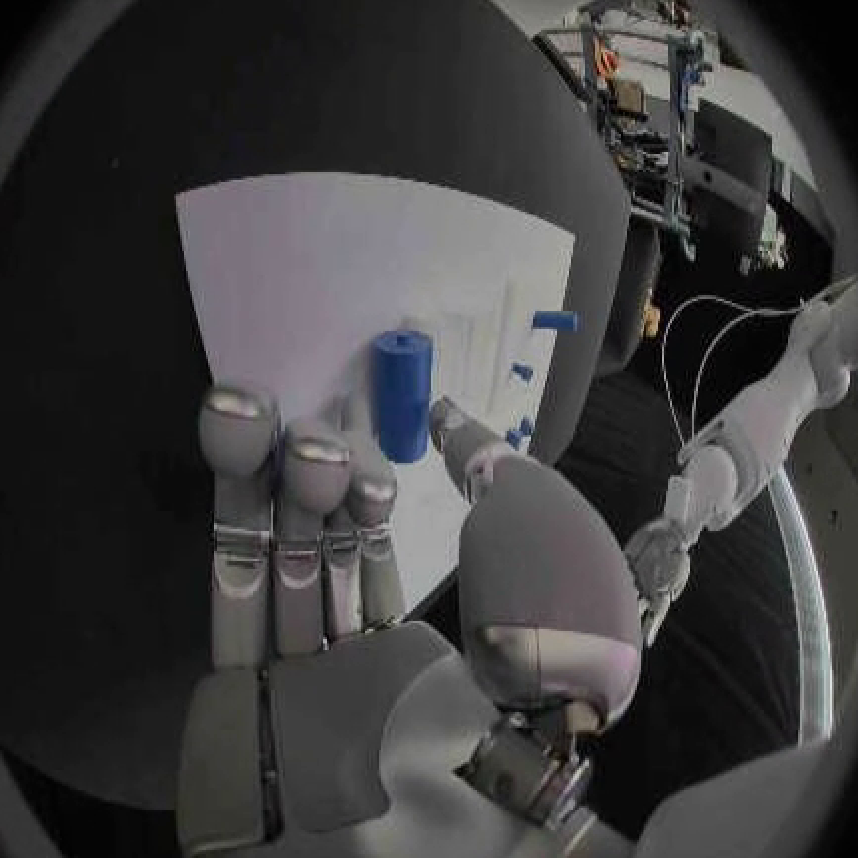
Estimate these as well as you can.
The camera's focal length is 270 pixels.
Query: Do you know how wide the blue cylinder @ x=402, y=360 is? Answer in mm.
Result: About 30 mm, judging by the image.
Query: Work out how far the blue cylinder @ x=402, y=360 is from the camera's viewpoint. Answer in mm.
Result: It's about 124 mm away.
